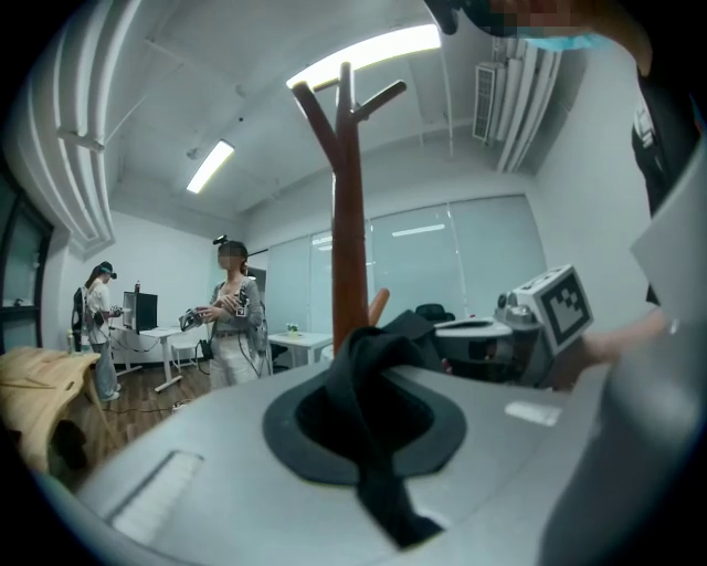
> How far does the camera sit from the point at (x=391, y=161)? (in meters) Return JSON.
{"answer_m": 2.39}
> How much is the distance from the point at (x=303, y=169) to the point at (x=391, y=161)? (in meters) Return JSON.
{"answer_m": 1.52}
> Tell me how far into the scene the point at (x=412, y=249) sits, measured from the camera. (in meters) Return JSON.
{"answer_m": 2.13}
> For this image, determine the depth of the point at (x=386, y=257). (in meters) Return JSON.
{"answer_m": 2.26}
